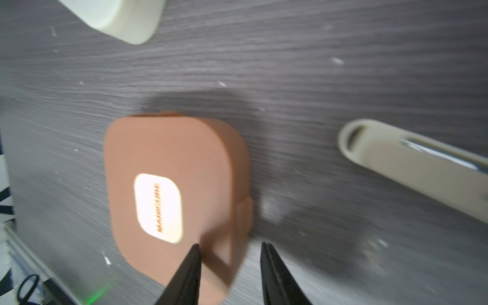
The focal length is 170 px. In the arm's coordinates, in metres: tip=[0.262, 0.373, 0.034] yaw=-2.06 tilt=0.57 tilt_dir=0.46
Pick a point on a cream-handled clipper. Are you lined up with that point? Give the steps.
Cream-handled clipper: pixel (394, 145)
Going straight down, the gripper lands at: (239, 250)
Error right in the picture ≈ 0.065 m
Error up in the picture ≈ 0.057 m
Picture right, in the arm's axes = (cos(yaw), sin(yaw)) = (cos(-2.06), sin(-2.06)) = (-0.470, -0.883)
Picture up, in the arm's axes = (-sin(yaw), cos(yaw)) = (0.883, -0.470)
Move = error right × picture right + error up × picture up = 0.065 × (-0.470, -0.883) + 0.057 × (0.883, -0.470) = (0.020, -0.084) m
New position = tip + move = (0.262, 0.373) + (0.020, -0.084) = (0.282, 0.289) m
Length of the move = √(0.020² + (-0.084)²) = 0.086 m
Lined up (within 0.02 m)? 0.086 ≥ 0.02, so no
